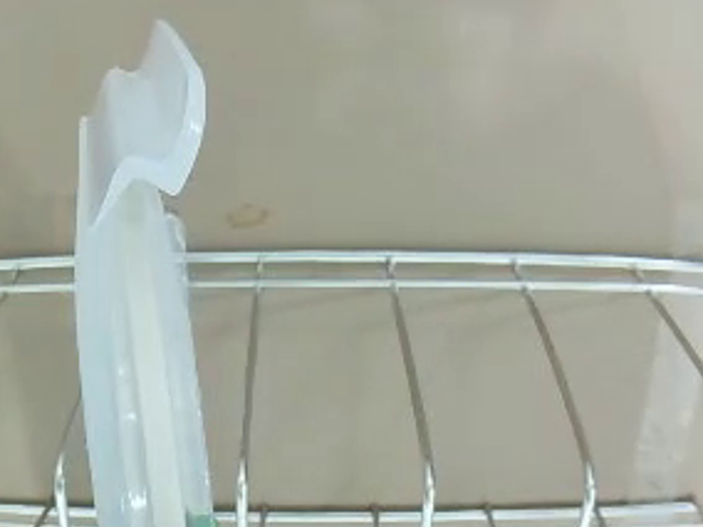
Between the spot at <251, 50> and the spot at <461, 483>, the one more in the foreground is the spot at <251, 50>.
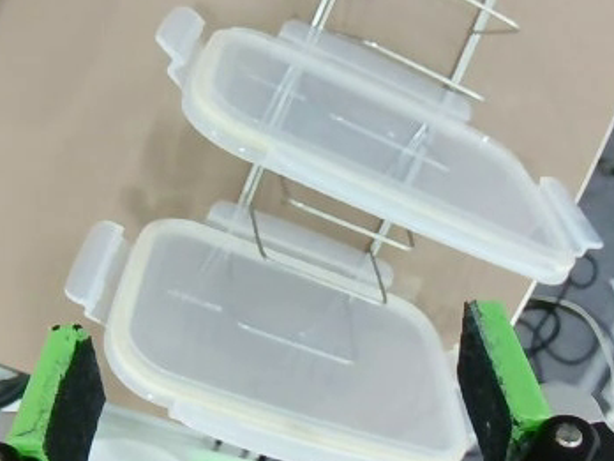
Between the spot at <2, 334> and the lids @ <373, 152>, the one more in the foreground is the lids @ <373, 152>.
